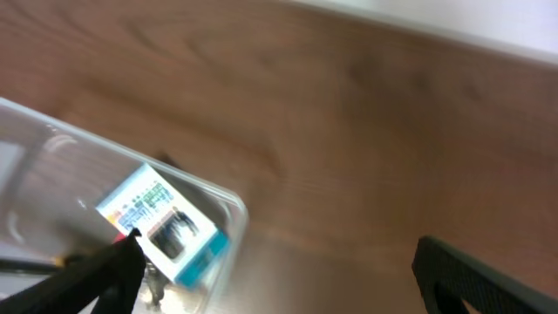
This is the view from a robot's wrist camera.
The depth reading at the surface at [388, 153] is 393 millimetres.
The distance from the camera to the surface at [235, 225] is 375 millimetres.
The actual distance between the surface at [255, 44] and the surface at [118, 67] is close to 204 millimetres.
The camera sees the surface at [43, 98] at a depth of 404 millimetres.
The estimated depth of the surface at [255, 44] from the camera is 417 millimetres.
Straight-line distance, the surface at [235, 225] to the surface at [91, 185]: 205 millimetres.
